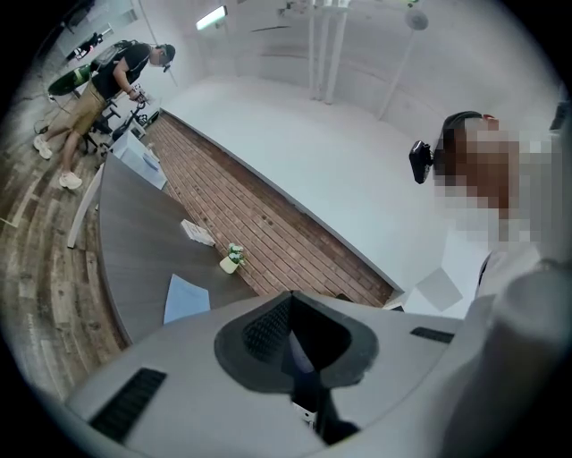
Q: Next, the distance between the point at x=183, y=209 and the point at x=306, y=121.
(A) 849 mm (B) 1474 mm
A: (B)
Q: How much distance separates the camera from the point at x=375, y=150?
(A) 339 mm (B) 721 mm (C) 1051 mm (D) 494 mm
A: (C)
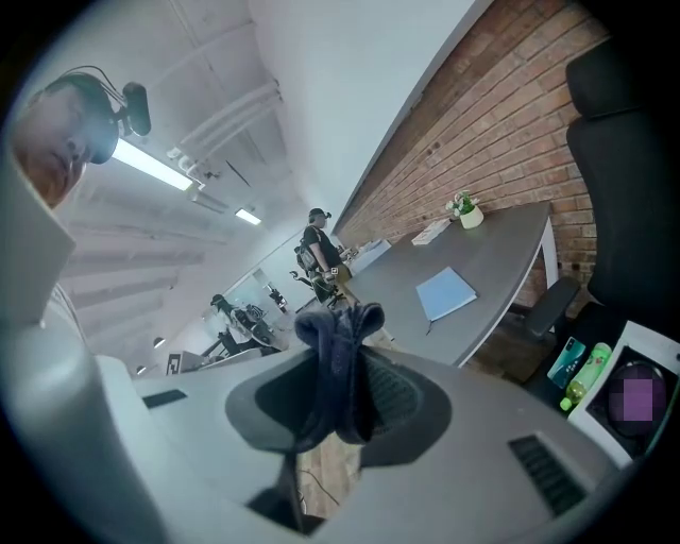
Q: Next, the distance between the point at x=272, y=268 and the point at x=430, y=130.
(A) 4942 mm (B) 9353 mm (C) 2612 mm
A: (A)
Q: How much distance separates the camera from the point at x=307, y=156?
(A) 1928 mm (B) 1349 mm
A: (A)
